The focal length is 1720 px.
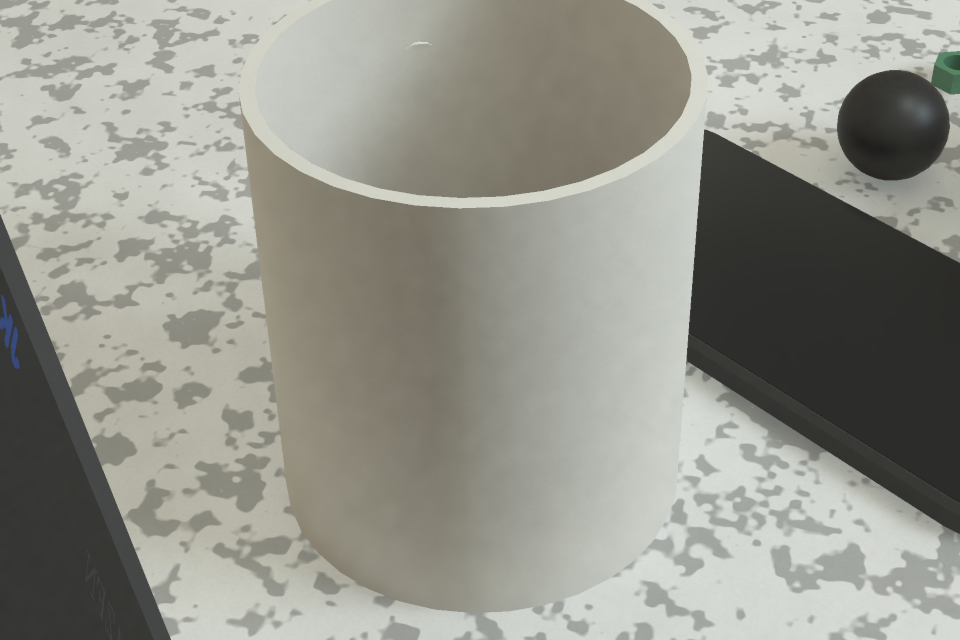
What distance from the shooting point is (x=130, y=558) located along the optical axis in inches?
10.29

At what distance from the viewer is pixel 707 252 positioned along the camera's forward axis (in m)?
0.43

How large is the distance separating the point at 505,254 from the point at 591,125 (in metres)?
0.08

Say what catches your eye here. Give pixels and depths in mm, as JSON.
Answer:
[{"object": "mug", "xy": [477, 319], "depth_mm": 301}]

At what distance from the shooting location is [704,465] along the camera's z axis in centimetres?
38.1

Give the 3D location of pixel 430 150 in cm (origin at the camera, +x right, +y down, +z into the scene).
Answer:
(-1.1, -3.7, 37.7)

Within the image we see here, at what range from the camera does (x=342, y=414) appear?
32.7 cm

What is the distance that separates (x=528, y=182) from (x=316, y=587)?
0.10 m

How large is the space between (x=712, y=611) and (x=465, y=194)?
0.11m

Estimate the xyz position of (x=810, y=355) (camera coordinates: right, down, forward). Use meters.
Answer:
(0.076, 0.008, 0.397)

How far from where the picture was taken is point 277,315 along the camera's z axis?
33.0 cm

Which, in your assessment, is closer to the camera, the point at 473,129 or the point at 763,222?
the point at 473,129

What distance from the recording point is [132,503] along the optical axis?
0.38 m

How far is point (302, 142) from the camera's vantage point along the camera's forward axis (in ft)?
1.15

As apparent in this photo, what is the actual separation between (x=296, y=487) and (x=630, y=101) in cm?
10.6

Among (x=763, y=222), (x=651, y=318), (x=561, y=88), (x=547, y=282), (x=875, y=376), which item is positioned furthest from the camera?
(x=763, y=222)

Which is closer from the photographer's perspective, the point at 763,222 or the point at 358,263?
the point at 358,263

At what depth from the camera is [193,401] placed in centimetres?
40.1
